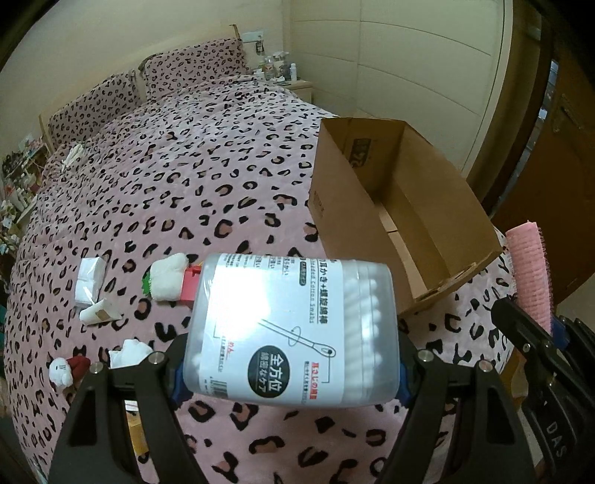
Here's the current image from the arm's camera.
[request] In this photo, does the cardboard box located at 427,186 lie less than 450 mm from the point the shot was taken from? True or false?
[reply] true
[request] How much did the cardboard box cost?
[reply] Can't tell from the photo.
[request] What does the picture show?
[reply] A black gripper holds a clear plastic container with a white label above a leopard-print bed, where an open cardboard box and several small items lie.
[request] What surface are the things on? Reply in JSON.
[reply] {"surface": "bed", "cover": "pink with a leopard print"}
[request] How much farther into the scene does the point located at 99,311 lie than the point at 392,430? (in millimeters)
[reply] 64 mm
